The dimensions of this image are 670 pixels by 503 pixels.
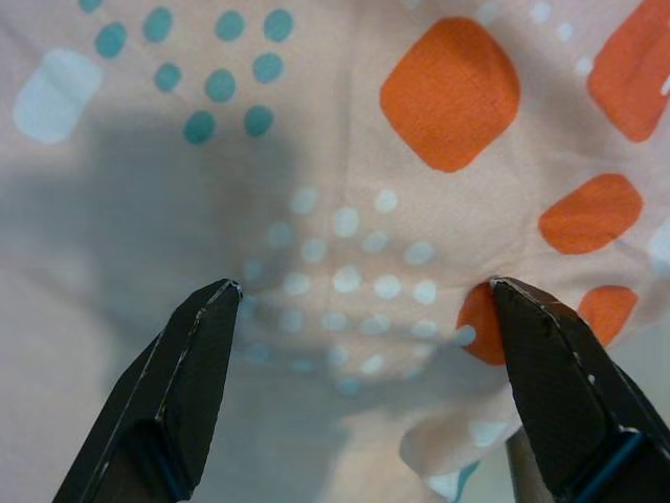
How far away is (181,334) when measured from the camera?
80 mm

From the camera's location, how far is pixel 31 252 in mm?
110

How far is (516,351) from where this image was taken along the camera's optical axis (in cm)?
9.5

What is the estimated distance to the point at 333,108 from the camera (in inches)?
3.52

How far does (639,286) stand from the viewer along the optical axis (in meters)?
0.115

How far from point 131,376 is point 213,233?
4.5cm

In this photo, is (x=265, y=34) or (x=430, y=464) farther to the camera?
(x=430, y=464)

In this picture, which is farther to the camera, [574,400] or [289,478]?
[289,478]

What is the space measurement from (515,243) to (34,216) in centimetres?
11.8

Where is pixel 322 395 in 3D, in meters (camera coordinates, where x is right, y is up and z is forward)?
(-0.005, -0.044, 0.129)

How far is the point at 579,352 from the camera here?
7.7cm

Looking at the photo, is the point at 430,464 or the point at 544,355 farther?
the point at 430,464

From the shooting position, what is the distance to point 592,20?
0.084 meters

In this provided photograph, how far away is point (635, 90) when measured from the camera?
0.095 m

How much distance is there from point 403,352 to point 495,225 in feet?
0.139

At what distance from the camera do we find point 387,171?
9.9cm

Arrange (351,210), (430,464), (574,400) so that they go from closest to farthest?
1. (574,400)
2. (351,210)
3. (430,464)

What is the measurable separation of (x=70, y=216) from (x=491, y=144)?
0.101m

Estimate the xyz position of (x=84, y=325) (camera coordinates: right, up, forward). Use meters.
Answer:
(-0.075, -0.022, 0.125)

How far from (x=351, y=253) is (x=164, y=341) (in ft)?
0.152

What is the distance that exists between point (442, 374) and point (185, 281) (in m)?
0.076

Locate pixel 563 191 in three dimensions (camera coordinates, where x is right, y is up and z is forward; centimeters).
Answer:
(5.5, 1.5, 10.4)

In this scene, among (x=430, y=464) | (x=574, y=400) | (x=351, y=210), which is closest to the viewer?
(x=574, y=400)
